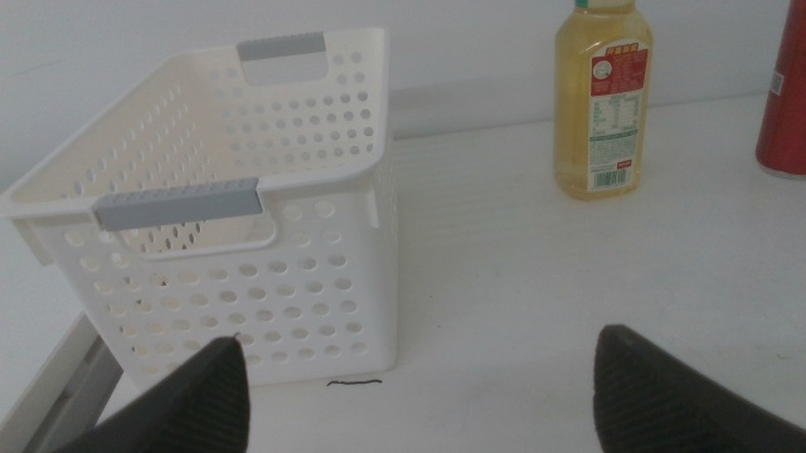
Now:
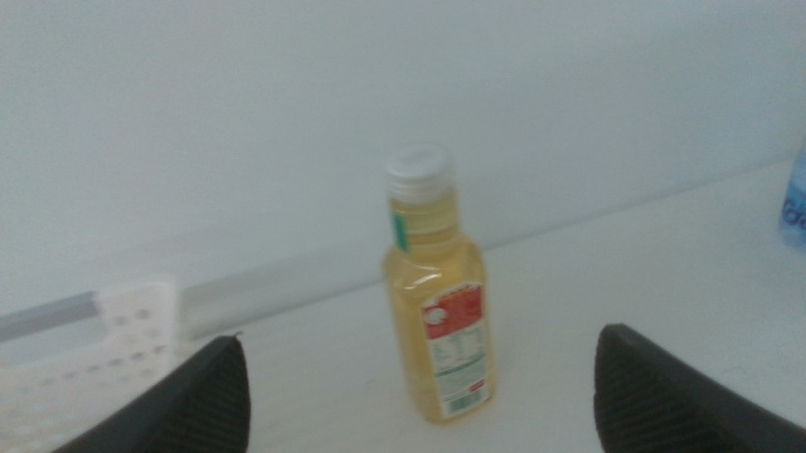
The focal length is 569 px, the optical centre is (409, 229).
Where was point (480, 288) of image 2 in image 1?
[646, 53]
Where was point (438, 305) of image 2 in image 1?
[607, 57]
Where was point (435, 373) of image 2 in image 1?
[590, 136]
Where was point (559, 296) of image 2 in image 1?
[707, 147]
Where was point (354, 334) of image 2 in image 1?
[502, 159]
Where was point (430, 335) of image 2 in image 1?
[593, 91]
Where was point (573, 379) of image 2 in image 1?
[712, 195]
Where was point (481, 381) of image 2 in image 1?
[629, 161]
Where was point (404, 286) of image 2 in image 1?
[575, 37]
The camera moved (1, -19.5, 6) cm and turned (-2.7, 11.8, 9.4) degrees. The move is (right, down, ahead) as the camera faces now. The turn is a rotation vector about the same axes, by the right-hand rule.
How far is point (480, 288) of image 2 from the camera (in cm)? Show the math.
Match in image 1: (646, 53)
Lens distortion: small
Without the rotation = (646, 53) rotated by (2.7, -11.8, -9.4) degrees = (489, 8)
Parallax in y = 8 − 288 = -280 px
Pixels from centre = 8 − 229 = -221 px
Depth = (focal length × move down − pixels from centre × move ahead) ÷ parallax = (569 × (-19.5) − (-221) × 6) ÷ (-280) = (-11095.5 − (-1326)) ÷ (-280) = -9769.5 ÷ (-280) = 34.9 cm
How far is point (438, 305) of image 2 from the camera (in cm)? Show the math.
Match in image 1: (607, 57)
Lens distortion: small
Without the rotation = (607, 57) rotated by (2.7, -11.8, -9.4) degrees = (454, 16)
Parallax in y = 16 − 305 = -289 px
Pixels from centre = 16 − 229 = -213 px
Depth = (focal length × move down − pixels from centre × move ahead) ÷ parallax = (569 × (-19.5) − (-213) × 6) ÷ (-289) = (-11095.5 − (-1278)) ÷ (-289) = -9817.5 ÷ (-289) = 34.0 cm
